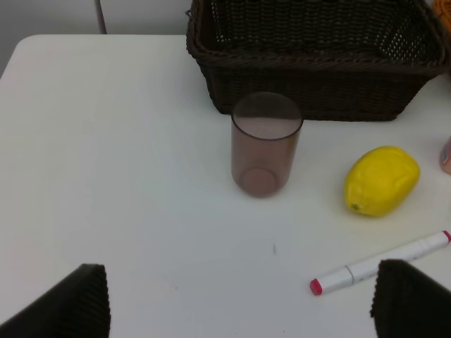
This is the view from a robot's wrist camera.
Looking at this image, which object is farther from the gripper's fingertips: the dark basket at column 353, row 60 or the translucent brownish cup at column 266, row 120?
dark basket
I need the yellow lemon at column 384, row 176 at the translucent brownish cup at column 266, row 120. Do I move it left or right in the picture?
left
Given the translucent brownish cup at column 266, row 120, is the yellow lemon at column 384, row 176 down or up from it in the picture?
down
